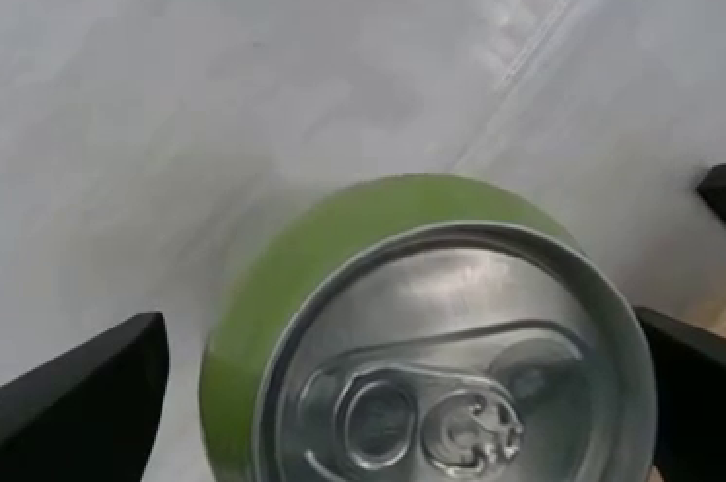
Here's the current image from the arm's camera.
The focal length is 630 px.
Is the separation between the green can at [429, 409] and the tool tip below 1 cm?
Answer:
no
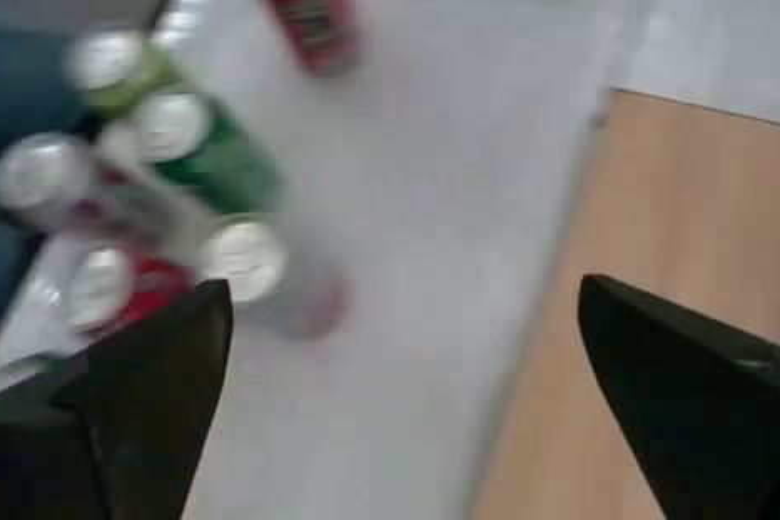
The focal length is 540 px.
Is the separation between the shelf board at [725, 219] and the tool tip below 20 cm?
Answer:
no
